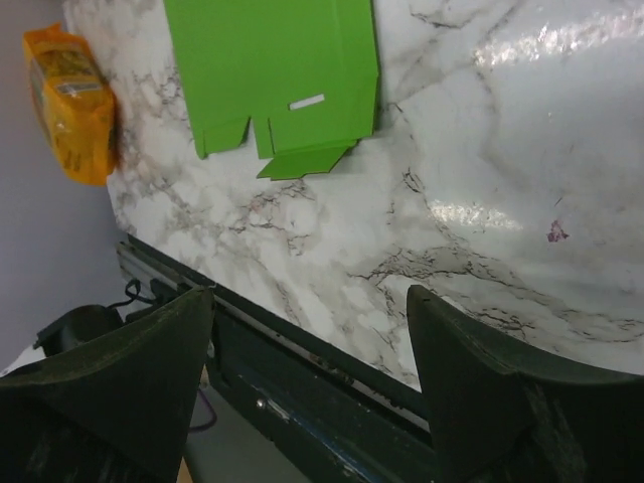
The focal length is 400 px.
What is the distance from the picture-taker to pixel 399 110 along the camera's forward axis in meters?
0.19

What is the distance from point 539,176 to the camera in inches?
5.89

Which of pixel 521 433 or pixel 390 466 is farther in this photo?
pixel 390 466

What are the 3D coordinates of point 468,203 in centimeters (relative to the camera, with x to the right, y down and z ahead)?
(6.4, -1.8, 17.5)

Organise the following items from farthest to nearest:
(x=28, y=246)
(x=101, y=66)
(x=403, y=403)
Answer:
(x=28, y=246), (x=101, y=66), (x=403, y=403)

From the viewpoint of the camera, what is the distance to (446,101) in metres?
0.17

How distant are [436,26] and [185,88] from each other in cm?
25.3

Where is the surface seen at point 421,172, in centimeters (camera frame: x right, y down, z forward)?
(4.6, -3.4, 18.9)

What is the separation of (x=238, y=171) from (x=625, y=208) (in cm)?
25.7

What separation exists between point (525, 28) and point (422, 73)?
0.04 metres

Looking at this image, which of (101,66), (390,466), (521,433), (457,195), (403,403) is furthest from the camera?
(101,66)

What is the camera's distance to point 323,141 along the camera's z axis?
0.23m

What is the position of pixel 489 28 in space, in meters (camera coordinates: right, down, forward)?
(0.063, -0.082, 0.149)

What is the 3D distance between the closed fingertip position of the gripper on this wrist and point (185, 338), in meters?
0.05

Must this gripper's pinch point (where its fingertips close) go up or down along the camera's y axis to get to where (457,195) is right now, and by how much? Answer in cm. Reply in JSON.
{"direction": "up", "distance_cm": 4.1}

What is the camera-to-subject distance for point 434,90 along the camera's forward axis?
17.3 centimetres

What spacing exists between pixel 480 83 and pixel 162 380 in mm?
155

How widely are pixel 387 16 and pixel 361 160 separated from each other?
7.0cm

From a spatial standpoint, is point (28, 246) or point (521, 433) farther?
point (28, 246)

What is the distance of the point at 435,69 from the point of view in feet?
0.56

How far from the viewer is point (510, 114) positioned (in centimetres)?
15.2

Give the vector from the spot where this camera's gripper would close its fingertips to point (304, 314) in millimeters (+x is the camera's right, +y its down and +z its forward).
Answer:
(-9, 34, 153)

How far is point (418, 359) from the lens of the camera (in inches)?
5.23

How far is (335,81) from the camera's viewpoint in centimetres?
21.3

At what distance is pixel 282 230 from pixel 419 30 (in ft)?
0.54

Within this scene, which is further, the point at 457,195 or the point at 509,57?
the point at 457,195

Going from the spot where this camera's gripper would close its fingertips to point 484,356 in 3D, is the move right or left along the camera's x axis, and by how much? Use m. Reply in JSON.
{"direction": "right", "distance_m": 0.039}
